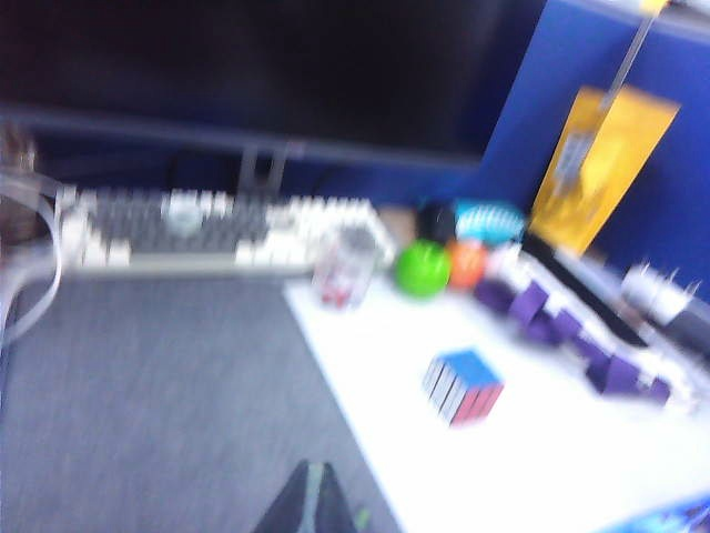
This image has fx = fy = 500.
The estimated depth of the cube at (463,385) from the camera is 19.9 in.
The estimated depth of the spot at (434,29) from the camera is 24.3 in.
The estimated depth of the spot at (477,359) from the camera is 21.5 in.
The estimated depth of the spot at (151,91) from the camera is 20.5 in.
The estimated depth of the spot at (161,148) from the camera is 27.6 in.
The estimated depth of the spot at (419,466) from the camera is 18.7 in.
